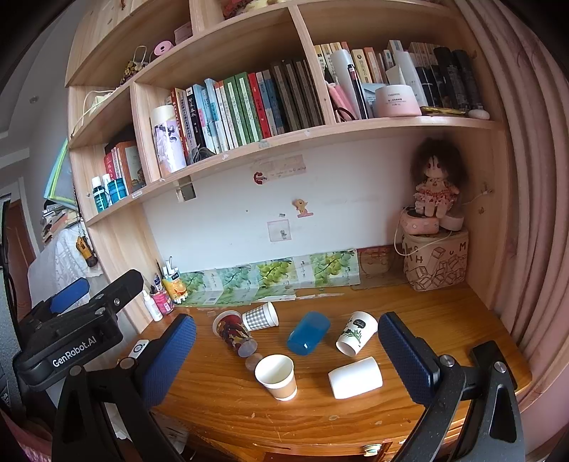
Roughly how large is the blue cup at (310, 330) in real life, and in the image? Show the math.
Real size ≈ 11.5 cm
Edge pixels: (293, 353), (323, 314)
Size in the image = √((323 - 293)² + (353 - 314)²) = 49 px
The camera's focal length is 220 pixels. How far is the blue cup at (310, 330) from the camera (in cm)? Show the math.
Distance from the camera = focal length × real size / size in the image = 220 × 11.5 / 49 = 51.6 cm
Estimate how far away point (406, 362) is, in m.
0.077
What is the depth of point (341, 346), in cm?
43.9
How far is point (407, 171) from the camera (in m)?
0.563
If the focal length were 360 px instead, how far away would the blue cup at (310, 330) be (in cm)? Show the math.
Distance from the camera = focal length × real size / size in the image = 360 × 11.5 / 49 = 84.5 cm
